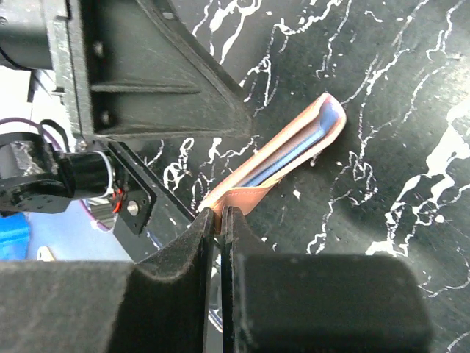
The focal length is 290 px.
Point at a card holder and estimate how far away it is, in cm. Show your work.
Pixel: (317, 126)
Edges: (262, 149), (284, 174)
Apparent size = √((284 - 262)² + (174 - 149)²) = 33 px
True size ≈ 1.9 cm
Distance from the camera = focal length · true size / apparent size = 290 · 1.9 / 33 = 16.7 cm
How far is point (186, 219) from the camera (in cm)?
33.2
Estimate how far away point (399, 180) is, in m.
0.192
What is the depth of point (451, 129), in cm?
17.3
